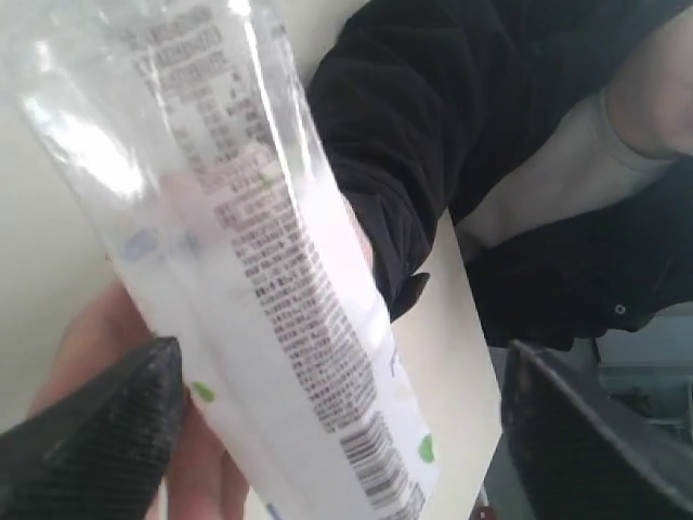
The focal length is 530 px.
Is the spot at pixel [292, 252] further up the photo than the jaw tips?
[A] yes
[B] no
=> [A] yes
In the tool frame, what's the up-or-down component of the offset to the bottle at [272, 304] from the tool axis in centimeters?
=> up: 1.8 centimetres
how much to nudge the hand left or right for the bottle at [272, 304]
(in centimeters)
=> left: 1.7 centimetres
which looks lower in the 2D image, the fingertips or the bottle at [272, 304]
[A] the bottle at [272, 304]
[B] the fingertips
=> [B] the fingertips
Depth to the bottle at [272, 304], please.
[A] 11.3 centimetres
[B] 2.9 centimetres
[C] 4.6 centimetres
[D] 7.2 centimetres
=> [A] 11.3 centimetres
